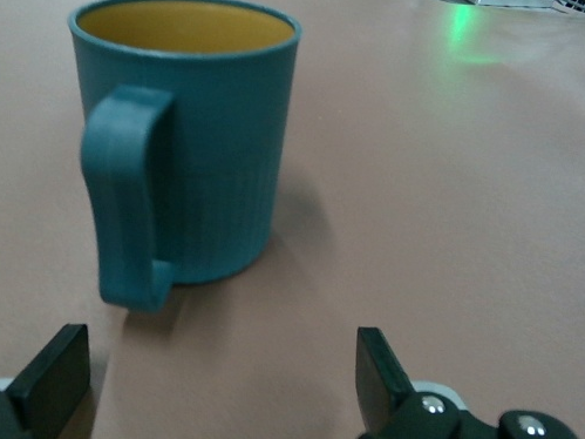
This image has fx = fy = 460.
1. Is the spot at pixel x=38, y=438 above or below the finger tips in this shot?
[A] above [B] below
B
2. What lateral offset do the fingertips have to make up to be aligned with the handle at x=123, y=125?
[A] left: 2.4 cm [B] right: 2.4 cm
A
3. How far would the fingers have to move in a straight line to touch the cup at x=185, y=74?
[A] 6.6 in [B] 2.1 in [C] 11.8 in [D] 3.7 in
D
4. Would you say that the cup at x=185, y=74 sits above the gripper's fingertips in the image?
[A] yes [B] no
A
